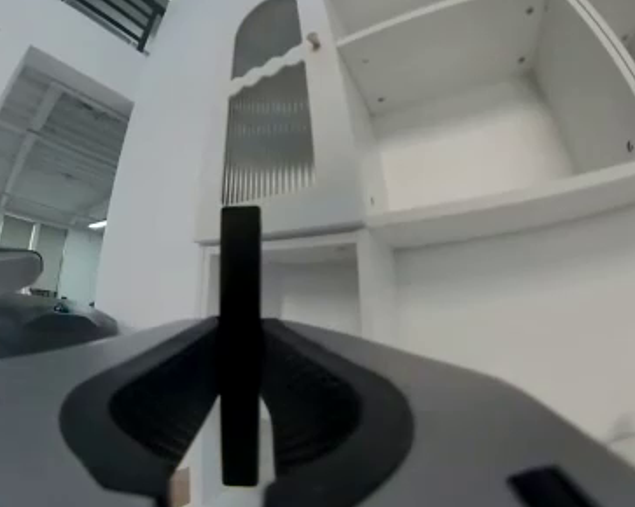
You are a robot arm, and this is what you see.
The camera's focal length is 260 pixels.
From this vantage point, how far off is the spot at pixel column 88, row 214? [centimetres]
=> roughly 352 cm
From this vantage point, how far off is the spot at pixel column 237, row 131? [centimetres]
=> roughly 43 cm
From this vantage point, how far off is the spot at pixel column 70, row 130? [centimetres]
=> roughly 148 cm
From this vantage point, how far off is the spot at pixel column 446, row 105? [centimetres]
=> roughly 53 cm
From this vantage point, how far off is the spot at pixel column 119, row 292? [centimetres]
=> roughly 100 cm
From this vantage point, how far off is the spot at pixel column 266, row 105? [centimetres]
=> roughly 41 cm
